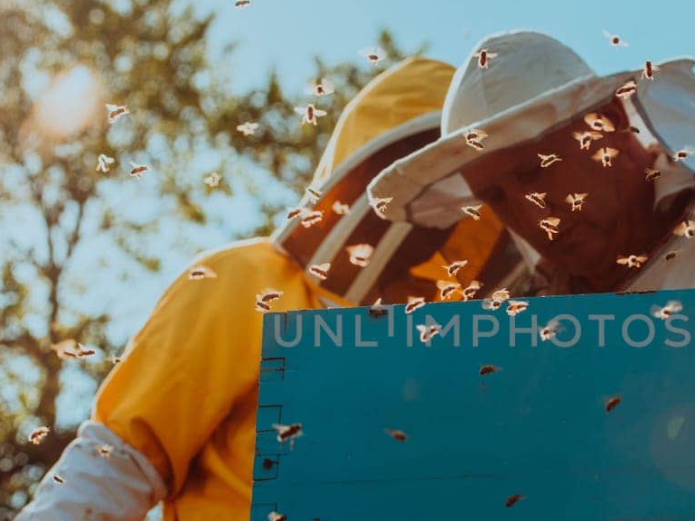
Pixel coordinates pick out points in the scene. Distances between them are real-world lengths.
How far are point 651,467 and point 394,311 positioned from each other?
523 millimetres

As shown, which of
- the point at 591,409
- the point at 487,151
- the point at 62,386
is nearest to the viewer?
the point at 591,409

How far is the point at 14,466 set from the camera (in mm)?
11205

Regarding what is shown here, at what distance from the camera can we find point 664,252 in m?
4.69

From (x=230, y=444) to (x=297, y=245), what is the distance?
59cm

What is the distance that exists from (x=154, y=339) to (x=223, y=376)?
22 cm

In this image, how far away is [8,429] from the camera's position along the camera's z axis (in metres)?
11.2

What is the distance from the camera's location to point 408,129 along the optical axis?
5.27 metres

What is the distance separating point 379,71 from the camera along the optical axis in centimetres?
1234

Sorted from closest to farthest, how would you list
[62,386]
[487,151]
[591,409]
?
1. [591,409]
2. [487,151]
3. [62,386]

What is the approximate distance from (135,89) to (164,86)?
7.7 inches

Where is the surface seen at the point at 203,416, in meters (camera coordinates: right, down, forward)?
(-0.36, 0.40, 4.81)

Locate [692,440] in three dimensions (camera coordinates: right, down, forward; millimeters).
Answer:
(529, 276, 2876)

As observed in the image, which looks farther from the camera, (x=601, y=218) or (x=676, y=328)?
(x=601, y=218)

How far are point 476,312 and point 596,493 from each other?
0.39m

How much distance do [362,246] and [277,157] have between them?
757cm

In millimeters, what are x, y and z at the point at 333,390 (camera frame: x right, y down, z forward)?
(-24, 212, 3086)

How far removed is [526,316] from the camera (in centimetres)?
305

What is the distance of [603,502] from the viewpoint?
2873 mm

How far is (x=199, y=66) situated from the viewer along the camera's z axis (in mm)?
13021

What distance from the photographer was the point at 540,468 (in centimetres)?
293

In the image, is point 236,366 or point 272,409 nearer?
point 272,409

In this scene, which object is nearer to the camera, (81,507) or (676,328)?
(676,328)
